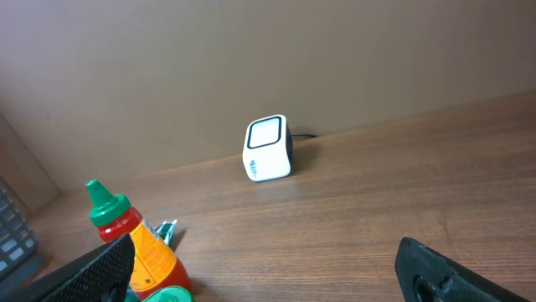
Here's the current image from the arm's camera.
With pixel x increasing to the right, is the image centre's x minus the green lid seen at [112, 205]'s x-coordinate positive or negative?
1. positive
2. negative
1

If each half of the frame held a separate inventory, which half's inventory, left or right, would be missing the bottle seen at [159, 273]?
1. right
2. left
1

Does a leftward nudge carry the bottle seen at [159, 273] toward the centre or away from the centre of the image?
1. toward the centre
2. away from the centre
2

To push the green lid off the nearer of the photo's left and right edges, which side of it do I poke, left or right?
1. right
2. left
1

